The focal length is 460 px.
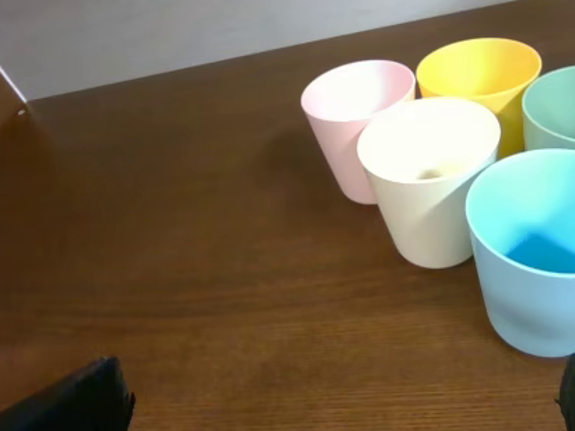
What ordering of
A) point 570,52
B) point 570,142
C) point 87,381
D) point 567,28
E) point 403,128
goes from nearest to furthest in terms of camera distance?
point 87,381
point 570,142
point 403,128
point 570,52
point 567,28

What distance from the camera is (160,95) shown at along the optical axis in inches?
23.96

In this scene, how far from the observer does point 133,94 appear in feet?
2.10

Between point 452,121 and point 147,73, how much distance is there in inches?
20.70

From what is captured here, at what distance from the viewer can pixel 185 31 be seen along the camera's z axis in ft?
2.05

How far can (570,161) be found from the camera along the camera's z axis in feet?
0.65

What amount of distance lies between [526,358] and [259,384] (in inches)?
5.75

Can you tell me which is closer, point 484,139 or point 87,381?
point 87,381

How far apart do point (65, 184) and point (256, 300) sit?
0.993 feet

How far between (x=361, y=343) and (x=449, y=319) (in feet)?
0.17

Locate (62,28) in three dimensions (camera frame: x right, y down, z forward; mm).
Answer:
(-297, -250, 652)

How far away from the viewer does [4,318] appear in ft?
1.24

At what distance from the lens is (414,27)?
53.9cm

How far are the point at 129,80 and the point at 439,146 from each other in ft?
1.76

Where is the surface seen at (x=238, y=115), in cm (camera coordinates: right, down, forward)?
(-5.1, -10.9, 50.7)

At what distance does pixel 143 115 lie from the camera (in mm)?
579

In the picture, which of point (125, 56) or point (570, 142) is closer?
point (570, 142)

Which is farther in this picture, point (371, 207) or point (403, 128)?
point (371, 207)

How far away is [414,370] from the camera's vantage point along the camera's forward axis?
23.4cm

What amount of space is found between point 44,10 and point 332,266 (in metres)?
0.56

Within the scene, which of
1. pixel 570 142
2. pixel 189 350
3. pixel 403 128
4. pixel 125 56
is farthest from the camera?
pixel 125 56

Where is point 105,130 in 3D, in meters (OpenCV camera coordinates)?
(-0.214, -0.101, 0.576)

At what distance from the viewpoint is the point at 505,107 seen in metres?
0.26
